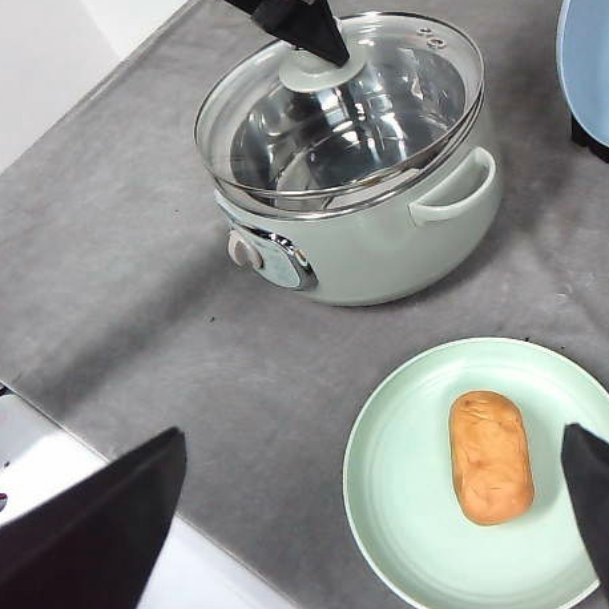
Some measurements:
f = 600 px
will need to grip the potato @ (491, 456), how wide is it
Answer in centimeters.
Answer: 4.9 cm
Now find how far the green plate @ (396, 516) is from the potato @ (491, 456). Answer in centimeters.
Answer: 8.6 cm
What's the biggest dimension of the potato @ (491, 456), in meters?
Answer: 0.090 m
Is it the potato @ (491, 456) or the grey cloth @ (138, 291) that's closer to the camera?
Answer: the potato
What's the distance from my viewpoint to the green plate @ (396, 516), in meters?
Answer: 0.425 m
